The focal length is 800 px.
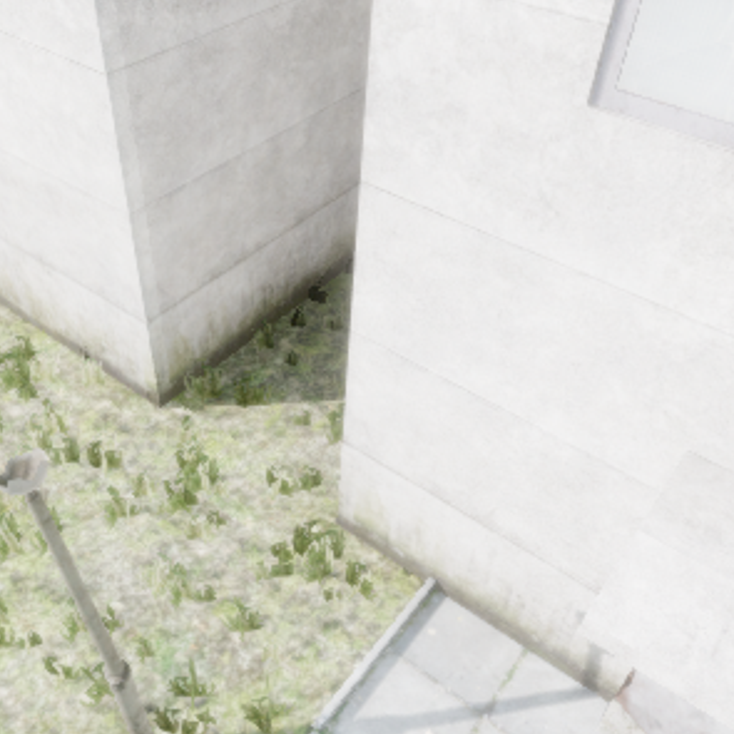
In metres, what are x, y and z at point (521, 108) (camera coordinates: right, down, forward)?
(0.84, -1.43, 4.54)

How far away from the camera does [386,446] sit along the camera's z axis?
6951 millimetres

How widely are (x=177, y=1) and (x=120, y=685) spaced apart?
556 centimetres

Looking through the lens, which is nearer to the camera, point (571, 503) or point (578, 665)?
point (571, 503)

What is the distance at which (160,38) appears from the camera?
22.5 feet

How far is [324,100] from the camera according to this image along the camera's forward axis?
30.3 feet

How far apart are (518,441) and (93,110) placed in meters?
4.59

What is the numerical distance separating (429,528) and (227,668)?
2186 millimetres

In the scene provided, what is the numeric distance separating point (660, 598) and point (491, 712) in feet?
10.3

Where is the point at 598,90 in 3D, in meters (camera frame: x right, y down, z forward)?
(1.20, -1.44, 4.30)

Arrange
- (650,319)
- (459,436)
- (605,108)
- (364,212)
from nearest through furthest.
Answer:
(605,108) < (650,319) < (364,212) < (459,436)

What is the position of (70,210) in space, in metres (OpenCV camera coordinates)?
(-3.05, -1.59, 8.02)

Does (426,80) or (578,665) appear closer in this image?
(426,80)

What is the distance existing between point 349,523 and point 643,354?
3.97 meters

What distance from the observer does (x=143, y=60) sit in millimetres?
6796

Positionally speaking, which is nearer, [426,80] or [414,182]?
[426,80]

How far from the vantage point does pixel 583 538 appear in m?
6.09

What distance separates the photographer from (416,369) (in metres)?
6.19

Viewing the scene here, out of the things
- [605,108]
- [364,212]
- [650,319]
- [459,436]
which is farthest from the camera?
[459,436]

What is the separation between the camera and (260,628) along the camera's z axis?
718 cm

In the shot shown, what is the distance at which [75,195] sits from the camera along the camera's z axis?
25.6 feet

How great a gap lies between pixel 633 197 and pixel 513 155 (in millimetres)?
726

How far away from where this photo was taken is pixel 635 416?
5.20 meters
